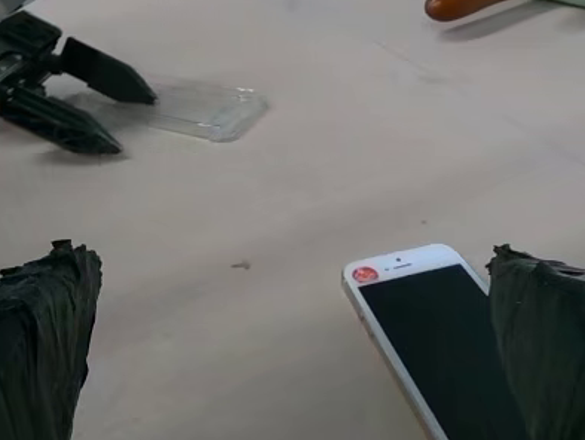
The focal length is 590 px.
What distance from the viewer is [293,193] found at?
319mm

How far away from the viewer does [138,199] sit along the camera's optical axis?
12.49 inches

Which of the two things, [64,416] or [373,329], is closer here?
[64,416]

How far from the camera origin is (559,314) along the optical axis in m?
0.08

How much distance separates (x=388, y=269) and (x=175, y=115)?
19.9 cm

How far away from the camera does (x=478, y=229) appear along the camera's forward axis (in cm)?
28.7

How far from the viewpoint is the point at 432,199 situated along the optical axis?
1.011 ft

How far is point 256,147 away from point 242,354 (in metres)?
0.16

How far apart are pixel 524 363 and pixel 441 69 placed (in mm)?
384

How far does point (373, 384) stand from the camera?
22.1 cm

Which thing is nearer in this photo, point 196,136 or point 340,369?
point 340,369

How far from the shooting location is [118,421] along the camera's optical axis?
208 millimetres

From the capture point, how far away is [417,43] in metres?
0.48

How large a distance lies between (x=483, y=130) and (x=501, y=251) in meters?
0.28

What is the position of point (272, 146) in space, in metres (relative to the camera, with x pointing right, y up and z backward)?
(-0.013, 0.045, -0.358)

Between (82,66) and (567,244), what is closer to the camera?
(567,244)

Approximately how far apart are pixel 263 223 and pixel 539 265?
0.21 m

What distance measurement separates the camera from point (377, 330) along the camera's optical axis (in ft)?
0.78

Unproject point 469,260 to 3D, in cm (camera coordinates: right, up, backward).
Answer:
(7.8, -1.8, -26.9)

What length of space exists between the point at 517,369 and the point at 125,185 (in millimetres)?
273

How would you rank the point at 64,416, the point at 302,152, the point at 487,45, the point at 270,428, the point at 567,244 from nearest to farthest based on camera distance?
the point at 64,416
the point at 270,428
the point at 567,244
the point at 302,152
the point at 487,45

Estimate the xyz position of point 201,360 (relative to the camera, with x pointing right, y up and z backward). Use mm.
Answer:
(-36, -56, -230)

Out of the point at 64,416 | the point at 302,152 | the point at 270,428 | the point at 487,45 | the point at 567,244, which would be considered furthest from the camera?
the point at 487,45
